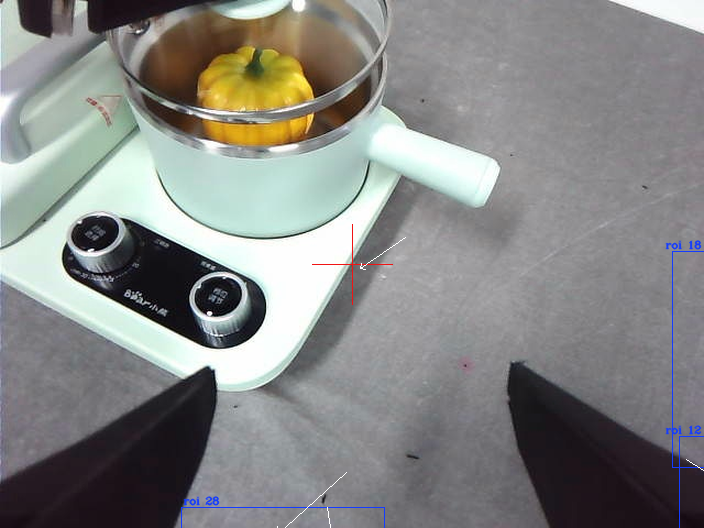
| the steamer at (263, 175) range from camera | 27.7cm |
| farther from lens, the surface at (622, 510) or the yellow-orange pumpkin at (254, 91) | The yellow-orange pumpkin at (254, 91) |
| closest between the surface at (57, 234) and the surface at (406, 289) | The surface at (57, 234) |
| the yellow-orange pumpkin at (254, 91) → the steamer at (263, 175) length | 8.5cm |
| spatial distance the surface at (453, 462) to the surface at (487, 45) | 44.1cm |
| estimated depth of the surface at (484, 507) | 31.6cm |
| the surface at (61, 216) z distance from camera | 32.4cm |
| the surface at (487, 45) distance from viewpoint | 55.1cm |
